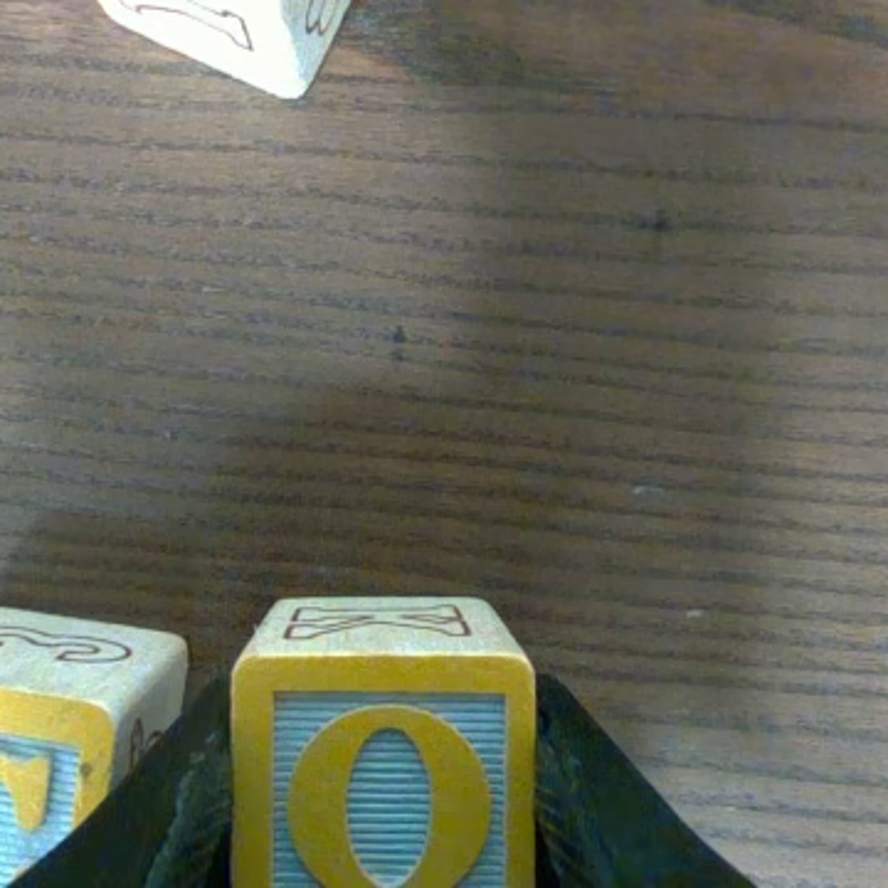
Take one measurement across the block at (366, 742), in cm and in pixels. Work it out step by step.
True size ≈ 2.8 cm
Endpoints: (233, 742), (534, 742)
Size in pixels = 534 - 233 = 301 px
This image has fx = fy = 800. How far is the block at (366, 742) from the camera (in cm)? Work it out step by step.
Distance = focal length × true size / size in pixels = 800 × 2.8 / 301 = 7.4 cm
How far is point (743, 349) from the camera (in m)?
0.107
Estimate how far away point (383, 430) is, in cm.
10.8
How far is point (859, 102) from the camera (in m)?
0.107
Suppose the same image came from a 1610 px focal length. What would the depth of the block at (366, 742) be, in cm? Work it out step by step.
Distance = focal length × true size / size in pixels = 1610 × 2.8 / 301 = 15.0 cm
